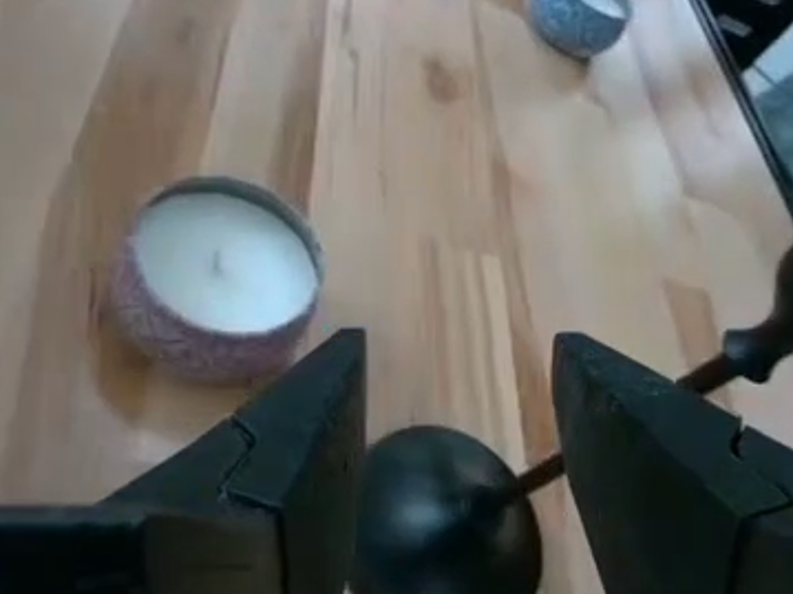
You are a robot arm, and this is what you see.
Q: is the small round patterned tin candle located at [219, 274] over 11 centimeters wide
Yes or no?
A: No.
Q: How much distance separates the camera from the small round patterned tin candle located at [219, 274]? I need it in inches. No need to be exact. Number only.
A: 8
